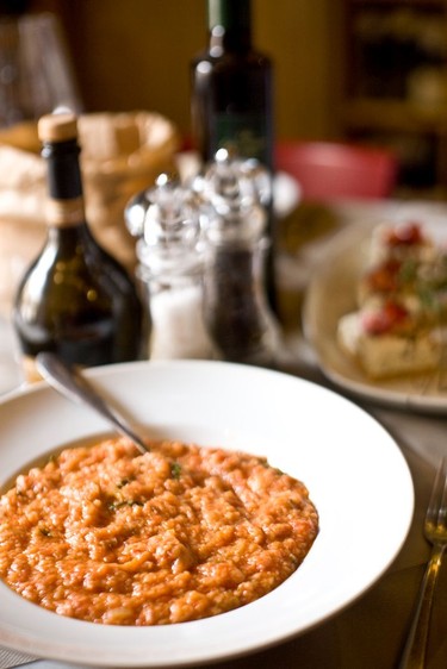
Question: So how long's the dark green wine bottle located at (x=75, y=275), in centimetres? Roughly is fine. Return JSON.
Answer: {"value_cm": 16}

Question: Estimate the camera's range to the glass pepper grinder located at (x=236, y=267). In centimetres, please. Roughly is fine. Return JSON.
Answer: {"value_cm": 92}

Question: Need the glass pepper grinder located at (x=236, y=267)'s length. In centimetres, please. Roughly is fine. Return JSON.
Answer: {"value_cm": 14}

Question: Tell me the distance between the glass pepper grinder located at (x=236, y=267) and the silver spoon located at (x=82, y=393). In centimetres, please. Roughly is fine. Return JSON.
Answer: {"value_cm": 15}

